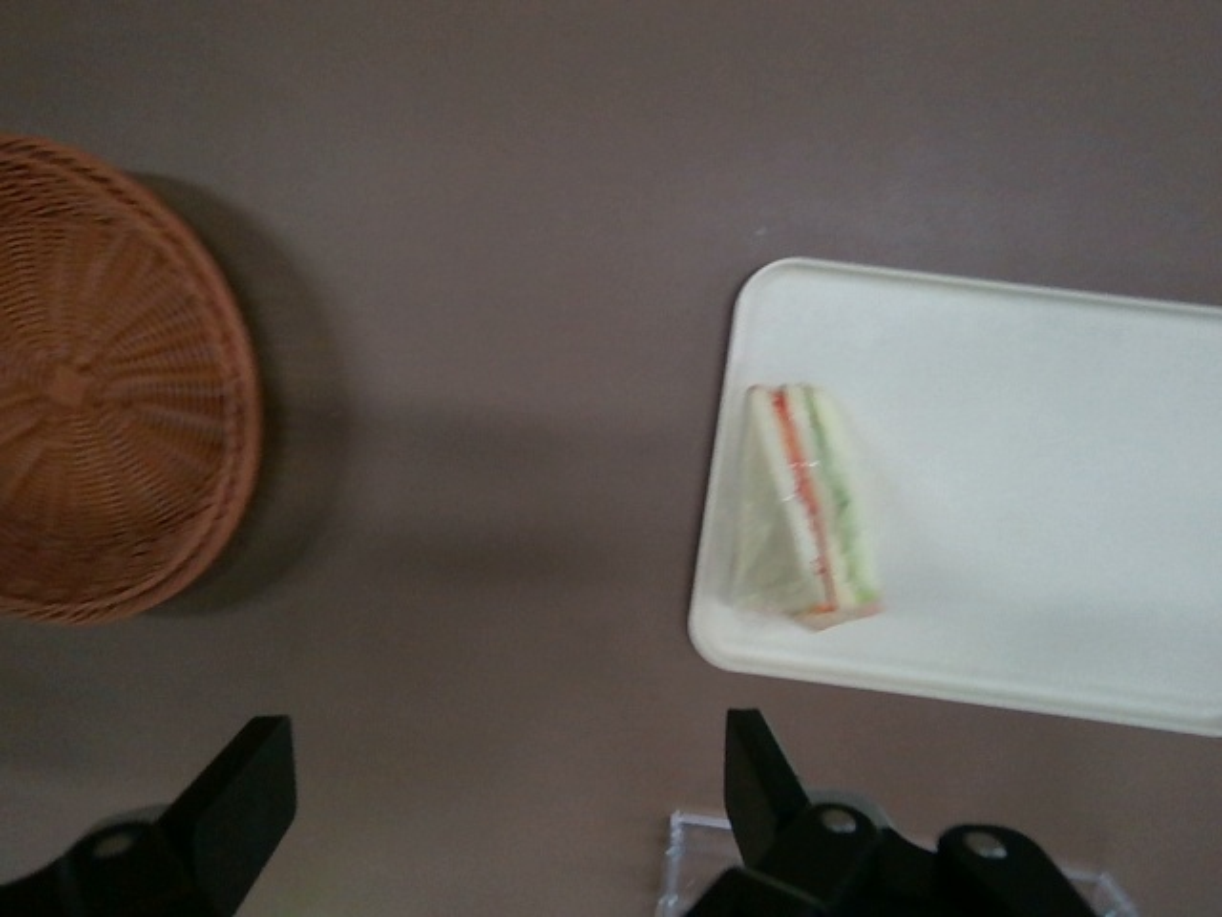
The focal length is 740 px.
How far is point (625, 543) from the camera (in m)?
0.491
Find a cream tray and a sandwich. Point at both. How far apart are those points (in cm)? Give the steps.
Cream tray: at (1032, 480), depth ~ 46.1 cm
Sandwich: at (810, 503), depth ~ 43.0 cm
Offset across the image ~ 14.8 cm
Depth offset = 46.1 - 43.0 = 3.1 cm
Distance = sqrt(offset across the image**2 + depth offset**2) = sqrt(14.8**2 + 3.1**2) = 15.1 cm
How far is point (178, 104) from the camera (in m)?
0.455
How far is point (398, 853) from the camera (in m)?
0.550
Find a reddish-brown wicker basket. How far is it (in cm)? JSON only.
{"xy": [107, 459], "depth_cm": 48.9}
